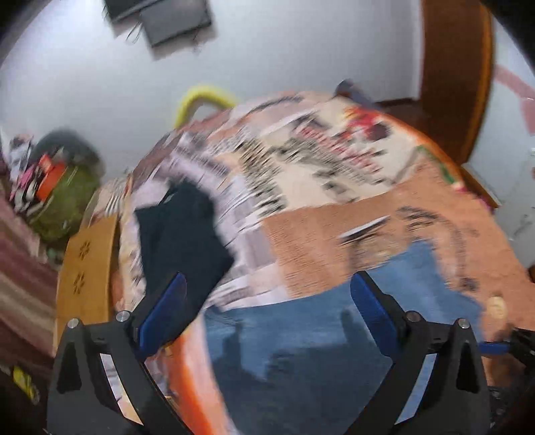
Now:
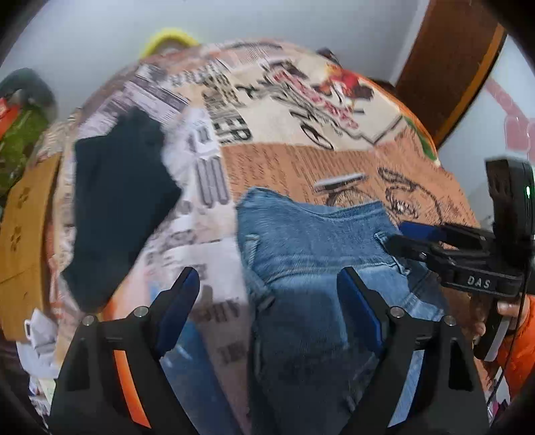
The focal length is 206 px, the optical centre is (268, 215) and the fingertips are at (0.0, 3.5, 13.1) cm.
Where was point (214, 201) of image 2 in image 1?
[261, 263]
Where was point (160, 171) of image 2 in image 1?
[213, 239]
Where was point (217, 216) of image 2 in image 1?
[265, 274]
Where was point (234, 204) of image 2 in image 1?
[278, 263]
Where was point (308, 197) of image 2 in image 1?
[336, 248]
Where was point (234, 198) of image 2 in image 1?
[277, 258]
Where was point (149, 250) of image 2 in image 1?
[212, 301]
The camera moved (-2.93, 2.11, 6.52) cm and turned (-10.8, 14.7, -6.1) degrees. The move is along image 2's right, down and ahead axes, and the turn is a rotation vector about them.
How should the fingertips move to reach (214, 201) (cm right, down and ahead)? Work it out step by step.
In image 1: (261, 263)
Lens distortion: too large to triangulate
Depth ≈ 19.1 cm
Right of the camera = (x - centre x) * depth / focal length = (214 - 268) * 19.1 / 206 = -5.0 cm
Down from the camera = (y - centre y) * depth / focal length = (201 - 215) * 19.1 / 206 = -1.3 cm
Offset = (right, down, depth) - fingertips = (-5.0, -1.3, 19.1) - (0.0, 3.5, 13.1) = (-5.0, -4.8, 6.0) cm
Between the fingers? no
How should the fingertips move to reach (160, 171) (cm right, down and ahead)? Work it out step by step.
In image 1: (213, 239)
Lens distortion: too large to triangulate
Depth ≈ 18.2 cm
Right of the camera ≈ -10.7 cm
Down from the camera ≈ -4.4 cm
Offset = (right, down, depth) - fingertips = (-10.7, -4.4, 18.2) - (0.0, 3.5, 13.1) = (-10.7, -7.9, 5.1) cm
Between the fingers? no
